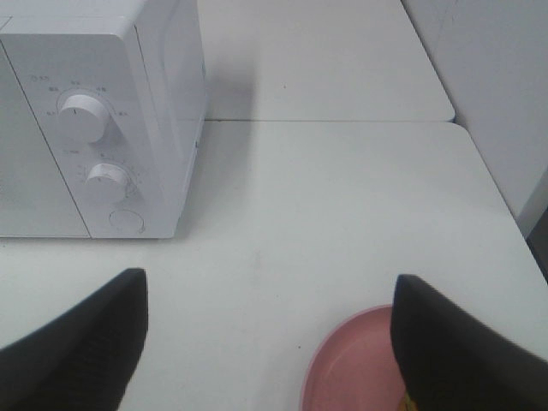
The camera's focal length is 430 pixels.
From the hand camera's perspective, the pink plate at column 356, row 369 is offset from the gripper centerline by 21.4 cm down.
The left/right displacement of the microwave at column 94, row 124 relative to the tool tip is 13.8 cm left.
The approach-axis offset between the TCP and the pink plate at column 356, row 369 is 19.9 cm.
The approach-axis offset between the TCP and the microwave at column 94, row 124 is 24.1 cm.
